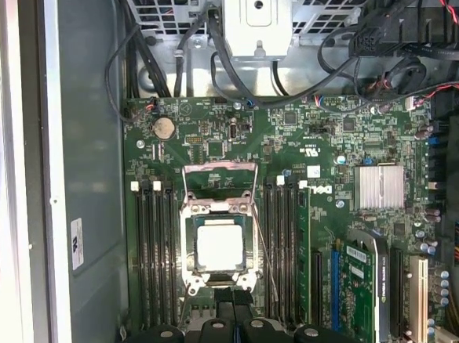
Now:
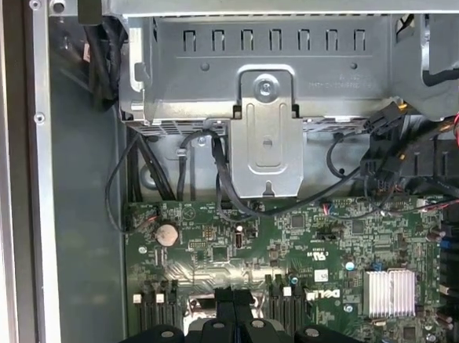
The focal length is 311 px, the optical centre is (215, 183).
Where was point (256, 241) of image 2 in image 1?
[251, 136]
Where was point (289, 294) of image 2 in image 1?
[282, 182]
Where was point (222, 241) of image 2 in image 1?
[217, 136]
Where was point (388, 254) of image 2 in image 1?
[378, 151]
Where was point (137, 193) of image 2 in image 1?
[136, 93]
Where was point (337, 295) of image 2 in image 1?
[329, 191]
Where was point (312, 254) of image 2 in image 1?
[305, 151]
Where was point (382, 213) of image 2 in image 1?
[372, 111]
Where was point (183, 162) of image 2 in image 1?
[180, 64]
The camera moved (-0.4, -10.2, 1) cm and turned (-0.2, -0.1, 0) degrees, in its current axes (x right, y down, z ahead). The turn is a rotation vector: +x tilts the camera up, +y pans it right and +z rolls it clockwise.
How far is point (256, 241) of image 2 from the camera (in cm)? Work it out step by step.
In image 1: (251, 136)
Lens distortion: small
With the camera's turn undone = (251, 136) rotated by (0.2, 0.1, 0) degrees = (252, 135)
Parallax in y = 135 - 241 = -106 px
Pixels from centre = 135 - 183 = -48 px
Depth = (focal length × move down - pixels from centre × move ahead) / parallax = (311 × (-10.2) - (-48) × 1) / (-106) = (-3172.2 - (-48)) / (-106) = -3124.2 / (-106) = 29.5 cm
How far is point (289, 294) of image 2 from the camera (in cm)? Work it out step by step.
In image 1: (282, 182)
Lens distortion: small
With the camera's turn undone = (282, 182) rotated by (0.2, 0.1, 0) degrees = (283, 181)
Parallax in y = 181 - 294 = -113 px
Pixels from centre = 181 - 183 = -2 px
Depth = (focal length × move down - pixels from centre × move ahead) / parallax = (311 × (-10.2) - (-2) × 1) / (-113) = (-3172.2 - (-2)) / (-113) = -3170.2 / (-113) = 28.1 cm
